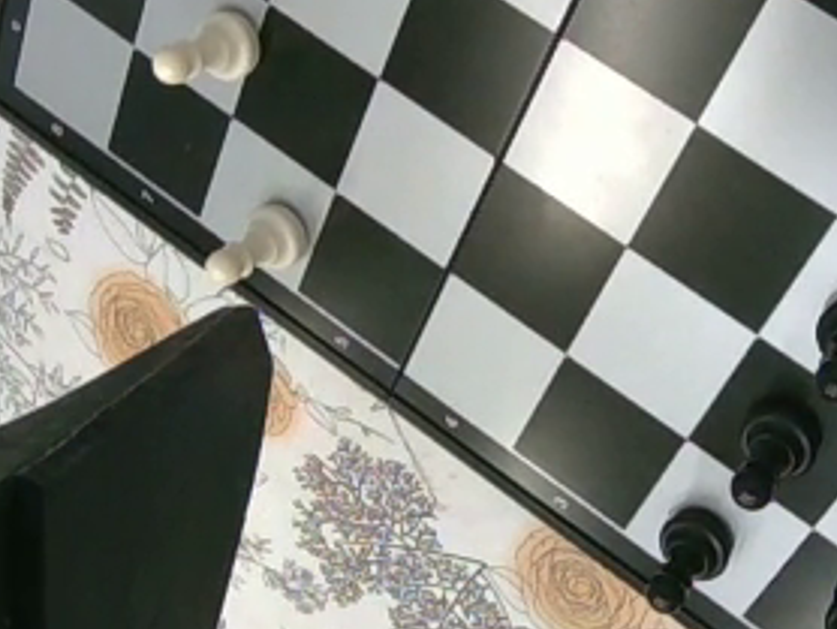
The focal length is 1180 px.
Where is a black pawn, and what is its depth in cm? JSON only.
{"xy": [696, 546], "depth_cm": 25.1}
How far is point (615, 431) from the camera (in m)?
0.259
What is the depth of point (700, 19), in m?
0.219
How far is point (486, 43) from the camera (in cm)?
24.0
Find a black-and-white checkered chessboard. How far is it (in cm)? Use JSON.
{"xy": [591, 209], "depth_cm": 24.3}
